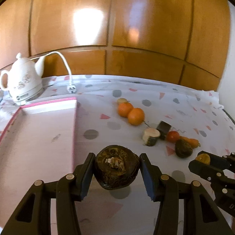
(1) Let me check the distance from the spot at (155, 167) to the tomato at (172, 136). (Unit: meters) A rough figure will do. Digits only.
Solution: 0.15
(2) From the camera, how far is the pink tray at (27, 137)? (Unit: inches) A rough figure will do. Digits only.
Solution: 7
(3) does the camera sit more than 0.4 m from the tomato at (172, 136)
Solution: no
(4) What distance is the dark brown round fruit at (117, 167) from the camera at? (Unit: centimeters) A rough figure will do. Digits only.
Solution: 9
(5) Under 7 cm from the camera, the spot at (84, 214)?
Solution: no
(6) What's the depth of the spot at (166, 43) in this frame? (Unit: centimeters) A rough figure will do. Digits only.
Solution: 39
